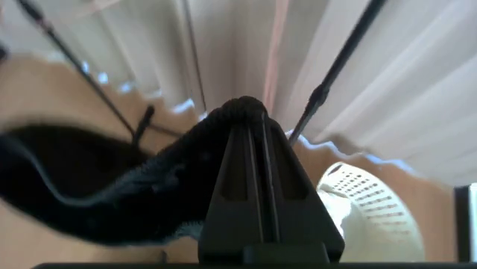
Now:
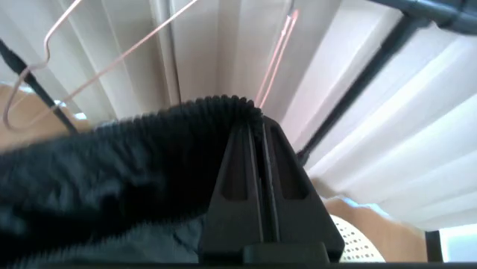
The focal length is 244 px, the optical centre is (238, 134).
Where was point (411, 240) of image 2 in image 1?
[438, 194]
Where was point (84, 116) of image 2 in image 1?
[106, 77]
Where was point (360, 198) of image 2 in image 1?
[383, 154]
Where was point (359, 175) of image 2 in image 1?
[384, 126]
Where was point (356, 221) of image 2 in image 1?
[380, 175]
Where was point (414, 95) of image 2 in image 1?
[453, 25]
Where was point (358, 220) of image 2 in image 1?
[382, 175]
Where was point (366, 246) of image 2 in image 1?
[389, 197]
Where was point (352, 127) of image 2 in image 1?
[378, 70]
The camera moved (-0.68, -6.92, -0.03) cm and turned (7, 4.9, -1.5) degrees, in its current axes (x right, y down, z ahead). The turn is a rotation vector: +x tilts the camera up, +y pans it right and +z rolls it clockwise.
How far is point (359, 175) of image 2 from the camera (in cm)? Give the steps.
Same point in image 1: (384, 126)
Lens distortion: small
With the camera's turn undone = (384, 126) rotated by (-7, -4.9, 1.5) degrees = (357, 159)
Parallax in y = 159 - 175 = -16 px
Pixels from centre = 159 - 134 = 25 px
Depth = (focal length * move down - pixels from centre * move ahead) / parallax = (244 * (-6.92) - 25 * (-0.03)) / (-16) = (-1688.48 - (-0.75)) / (-16) = -1687.73 / (-16) = 105.5 cm
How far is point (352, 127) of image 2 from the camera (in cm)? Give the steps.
Same point in image 1: (378, 70)
Lens distortion: small
With the camera's turn undone = (378, 70) rotated by (-7, -4.9, 1.5) degrees = (350, 106)
Parallax in y = 106 - 127 = -21 px
Pixels from centre = 106 - 134 = -28 px
Depth = (focal length * move down - pixels from centre * move ahead) / parallax = (244 * (-6.92) - (-28) * (-0.03)) / (-21) = (-1688.48 - 0.84) / (-21) = -1689.32 / (-21) = 80.4 cm
